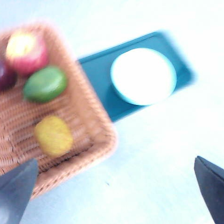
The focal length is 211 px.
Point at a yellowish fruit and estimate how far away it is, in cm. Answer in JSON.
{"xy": [53, 135], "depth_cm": 34.8}
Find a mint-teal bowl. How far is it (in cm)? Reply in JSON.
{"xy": [143, 76], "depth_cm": 45.2}
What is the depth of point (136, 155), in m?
0.420
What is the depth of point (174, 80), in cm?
50.6
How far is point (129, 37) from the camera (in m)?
0.535
